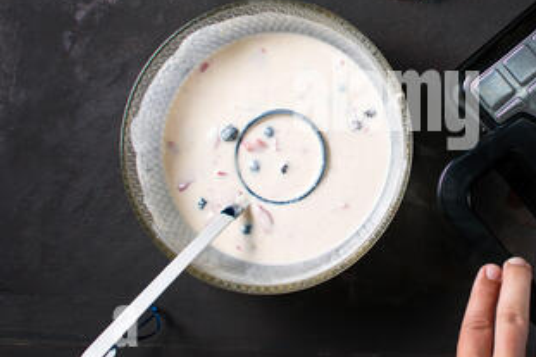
From the image, the width of the glass bowl is estimated at 22.5 centimetres.
